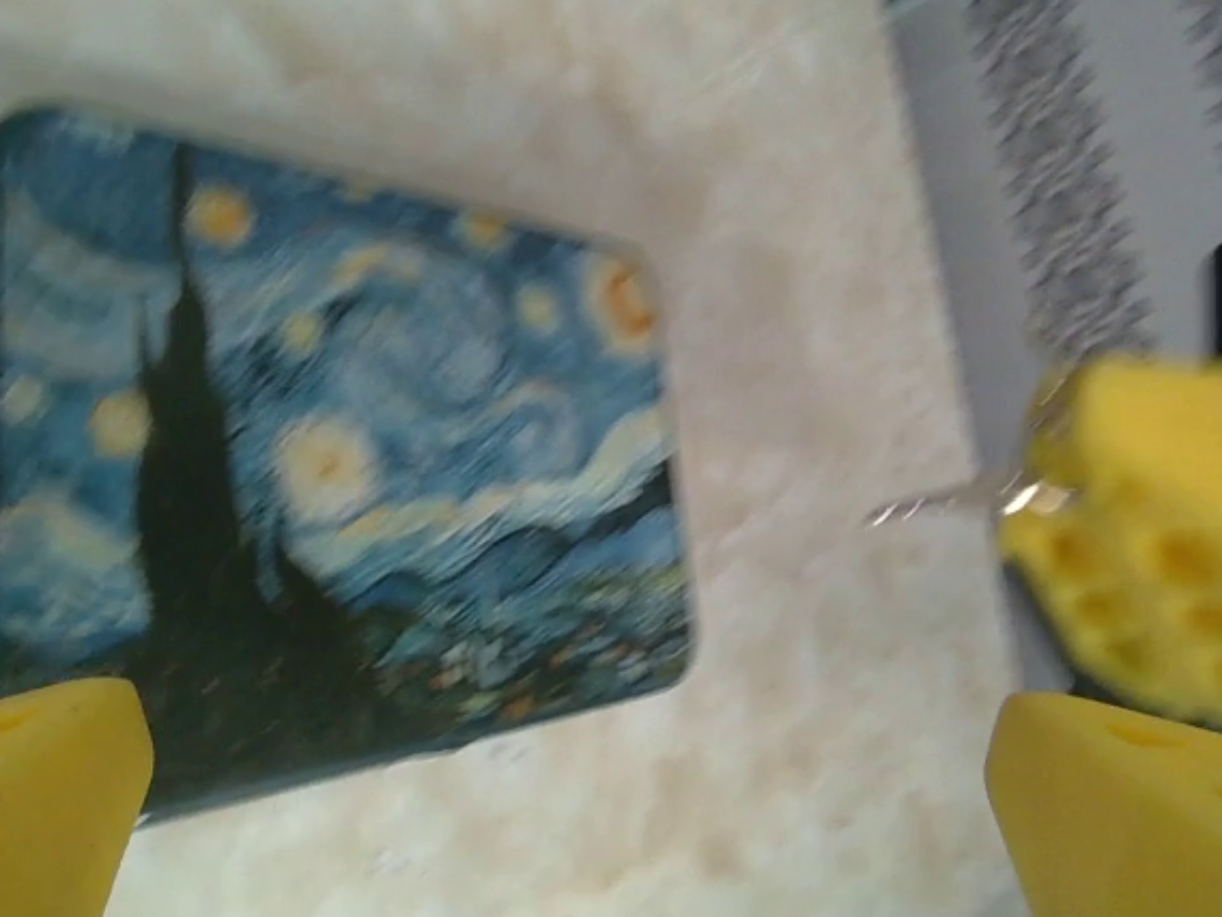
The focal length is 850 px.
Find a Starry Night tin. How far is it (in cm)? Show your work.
Pixel: (306, 444)
Edge pixels: (310, 777), (325, 173)
Size in pixels = √((325 − 310)² + (777 − 173)²) = 604 px
Actual size ≈ 12.7 cm
Distance = focal length × actual size / size in pixels = 850 × 12.7 / 604 = 17.9 cm
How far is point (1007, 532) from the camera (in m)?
0.152
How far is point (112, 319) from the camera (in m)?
0.152
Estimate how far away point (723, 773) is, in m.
0.350
